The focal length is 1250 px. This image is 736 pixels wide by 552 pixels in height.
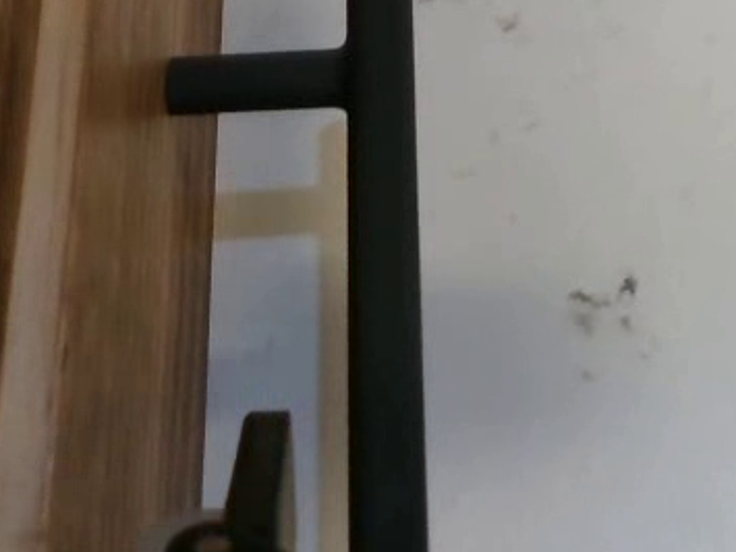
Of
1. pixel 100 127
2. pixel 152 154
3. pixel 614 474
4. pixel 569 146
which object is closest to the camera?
pixel 100 127

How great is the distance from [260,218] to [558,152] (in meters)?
0.081

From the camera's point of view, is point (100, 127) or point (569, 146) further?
point (569, 146)

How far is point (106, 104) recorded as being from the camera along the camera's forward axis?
227mm

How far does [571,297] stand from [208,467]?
100 mm

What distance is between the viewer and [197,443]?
11.94 inches

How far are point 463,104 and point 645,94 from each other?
1.90 inches

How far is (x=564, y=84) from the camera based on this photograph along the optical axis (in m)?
0.340

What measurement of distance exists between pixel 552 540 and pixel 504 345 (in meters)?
0.049

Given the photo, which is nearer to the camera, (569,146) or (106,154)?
(106,154)

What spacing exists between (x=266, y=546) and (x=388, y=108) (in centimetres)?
15.8

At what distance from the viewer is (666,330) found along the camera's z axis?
0.310 metres

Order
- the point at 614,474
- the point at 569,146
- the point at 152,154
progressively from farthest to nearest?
the point at 569,146, the point at 614,474, the point at 152,154

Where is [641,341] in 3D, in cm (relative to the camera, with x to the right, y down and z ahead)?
(6.7, 1.6, 30.9)

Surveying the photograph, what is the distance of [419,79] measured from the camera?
1.136 ft

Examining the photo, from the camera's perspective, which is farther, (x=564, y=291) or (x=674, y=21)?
(x=674, y=21)

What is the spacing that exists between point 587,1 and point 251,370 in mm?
139

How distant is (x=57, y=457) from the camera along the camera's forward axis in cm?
19.5

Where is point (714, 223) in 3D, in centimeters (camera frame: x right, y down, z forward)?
(8.7, -1.3, 31.9)

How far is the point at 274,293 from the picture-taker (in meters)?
0.327

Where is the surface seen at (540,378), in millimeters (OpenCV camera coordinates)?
(42, 25, 309)

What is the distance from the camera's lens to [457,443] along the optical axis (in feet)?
1.002

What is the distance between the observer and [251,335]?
32.3 centimetres
